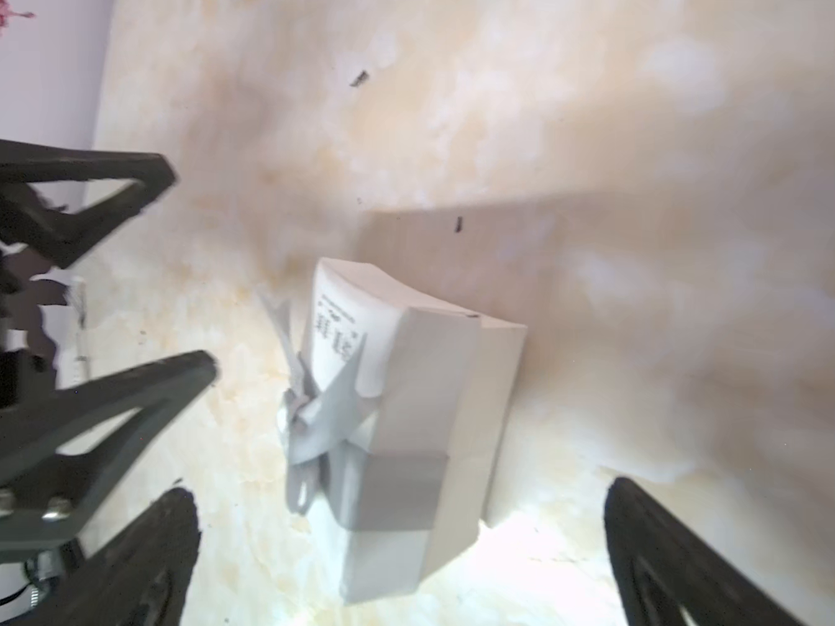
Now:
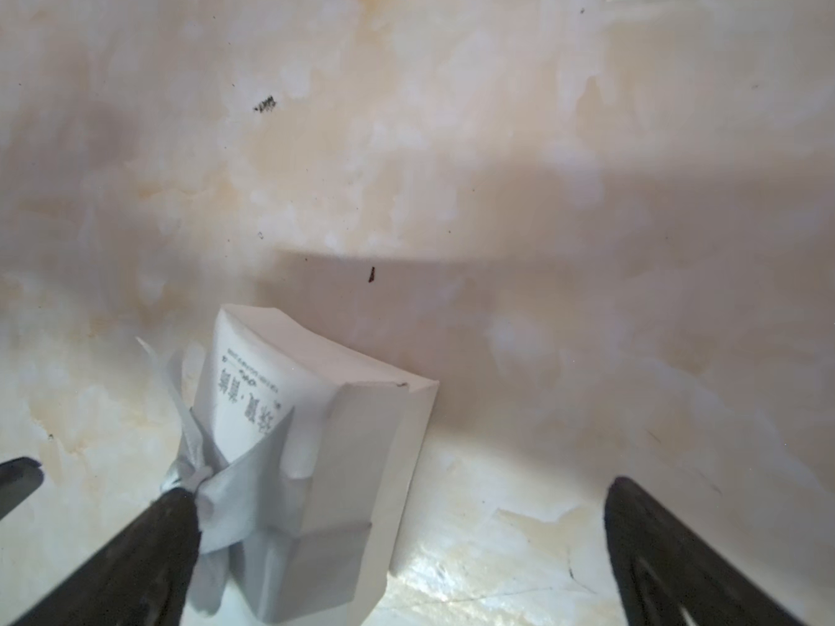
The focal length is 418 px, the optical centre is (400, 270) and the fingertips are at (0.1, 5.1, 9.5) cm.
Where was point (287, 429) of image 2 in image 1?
[361, 354]
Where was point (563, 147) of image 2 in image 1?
[669, 49]
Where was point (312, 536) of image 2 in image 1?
[386, 456]
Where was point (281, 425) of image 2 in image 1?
[356, 351]
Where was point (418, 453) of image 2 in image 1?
[508, 400]
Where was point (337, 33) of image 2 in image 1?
out of view
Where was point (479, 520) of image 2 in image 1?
[578, 475]
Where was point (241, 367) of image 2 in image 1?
[330, 307]
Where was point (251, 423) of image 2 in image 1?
[337, 354]
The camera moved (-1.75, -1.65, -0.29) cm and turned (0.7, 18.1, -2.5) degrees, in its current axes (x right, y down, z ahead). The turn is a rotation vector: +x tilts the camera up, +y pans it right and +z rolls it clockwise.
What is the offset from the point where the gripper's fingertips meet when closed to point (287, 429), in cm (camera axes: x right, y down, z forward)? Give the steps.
Same point in image 1: (361, 354)
Lens distortion: small
With the camera's turn undone = (361, 354) rotated by (-0.7, -18.1, 2.5) degrees = (214, 362)
Disparity in x = 214 − 287 = -73 px
Pixels from centre = 214 − 400 = -186 px
Depth = (focal length × move right − pixels from centre × move ahead) / disparity = (418 × (-1.75) − (-186) × (-0.29)) / (-73) = (-731.5 − 53.94) / (-73) = -785.44 / (-73) = 10.8 cm
Right of the camera ≈ -2.9 cm
Down from the camera ≈ 3.8 cm
Offset = (right, down, depth) − fingertips = (-2.9, 3.8, 10.8) − (0.1, 5.1, 9.5) = (-3.0, -1.3, 1.3) cm
Between the fingers? no
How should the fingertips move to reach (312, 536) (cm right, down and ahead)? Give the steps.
Same point in image 1: (386, 456)
Lens distortion: small
With the camera's turn undone = (386, 456) rotated by (-0.7, -18.1, 2.5) degrees = (238, 471)
Disparity in x = 238 − 312 = -74 px
Pixels from centre = 238 − 400 = -162 px
Depth = (focal length × move right − pixels from centre × move ahead) / disparity = (418 × (-1.75) − (-162) × (-0.29)) / (-74) = (-731.5 − 46.98) / (-74) = -778.48 / (-74) = 10.5 cm
Right of the camera ≈ -2.2 cm
Down from the camera ≈ 6.2 cm
Offset = (right, down, depth) − fingertips = (-2.2, 6.2, 10.5) − (0.1, 5.1, 9.5) = (-2.3, 1.1, 1.0) cm
Between the fingers? maybe
